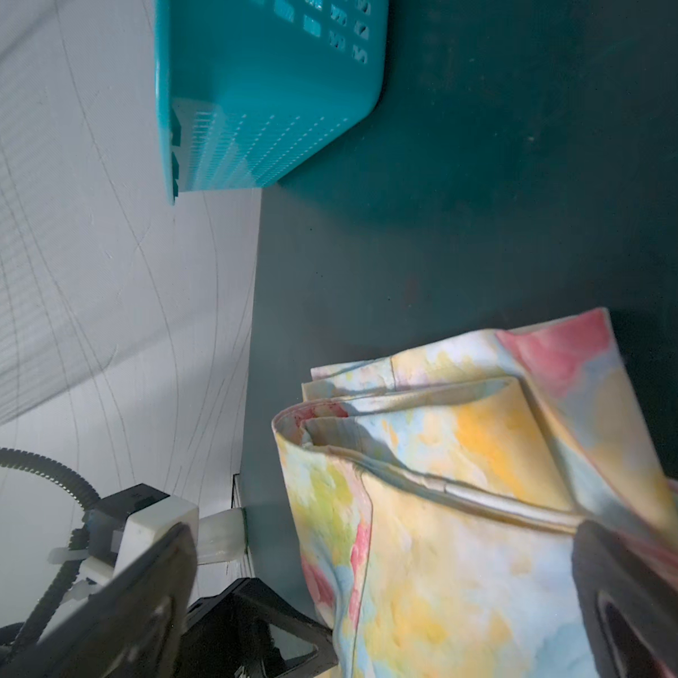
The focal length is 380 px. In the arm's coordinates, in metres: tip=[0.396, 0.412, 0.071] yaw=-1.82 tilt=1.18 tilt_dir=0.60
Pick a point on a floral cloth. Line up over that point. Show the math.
Floral cloth: at (453, 450)
Spot straight below the gripper: (488, 524)
Error right in the image ≈ -0.013 m
Error up in the image ≈ 0.018 m
Image right, in the arm's axes = (cos(yaw), sin(yaw)) = (cos(-1.82), sin(-1.82)) = (-0.247, -0.969)
Image up, in the arm's axes = (-sin(yaw), cos(yaw)) = (0.969, -0.247)
Move = error right * image right + error up * image up = -0.013 * (-0.247, -0.969) + 0.018 * (0.969, -0.247) = (0.021, 0.008) m
New position = tip + move = (0.396, 0.412) + (0.021, 0.008) = (0.417, 0.420) m
Distance to move = sqrt(0.021^2 + 0.008^2) = 0.022 m
Lined up before the move (within 0.02 m)? 0.022 >= 0.02, so no
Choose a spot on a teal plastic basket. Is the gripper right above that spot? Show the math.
Teal plastic basket: at (268, 72)
Spot straight below the gripper: (488, 524)
Error right in the image ≈ -0.059 m
Error up in the image ≈ 0.166 m
Image right, in the arm's axes = (cos(yaw), sin(yaw)) = (cos(-1.82), sin(-1.82)) = (-0.247, -0.969)
Image up, in the arm's axes = (-sin(yaw), cos(yaw)) = (0.969, -0.247)
Move = error right * image right + error up * image up = -0.059 * (-0.247, -0.969) + 0.166 * (0.969, -0.247) = (0.175, 0.016) m
New position = tip + move = (0.396, 0.412) + (0.175, 0.016) = (0.571, 0.428) m
Distance to move = sqrt(0.175^2 + 0.016^2) = 0.176 m
Lined up (within 0.02 m)? 0.176 >= 0.02, so no
